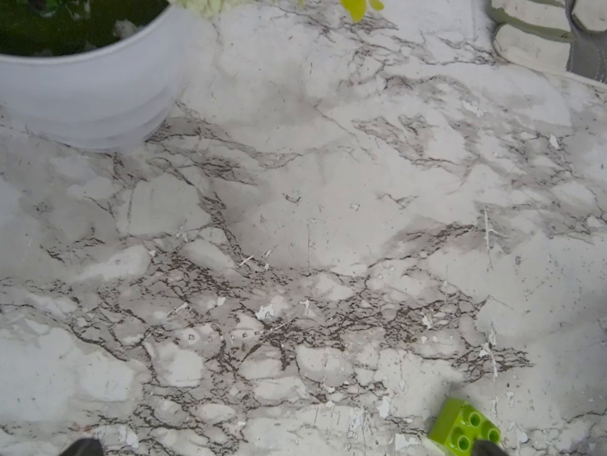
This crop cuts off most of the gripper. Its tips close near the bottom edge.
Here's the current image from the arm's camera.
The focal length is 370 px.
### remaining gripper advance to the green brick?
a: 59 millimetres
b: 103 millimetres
b: 103 millimetres

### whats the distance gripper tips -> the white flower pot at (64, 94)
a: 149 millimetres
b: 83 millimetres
a: 149 millimetres

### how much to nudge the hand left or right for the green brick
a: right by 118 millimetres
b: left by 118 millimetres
a: right by 118 millimetres

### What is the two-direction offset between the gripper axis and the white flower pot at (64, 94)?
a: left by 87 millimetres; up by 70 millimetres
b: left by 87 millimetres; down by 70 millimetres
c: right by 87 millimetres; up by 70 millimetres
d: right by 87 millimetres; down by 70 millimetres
a: left by 87 millimetres; up by 70 millimetres

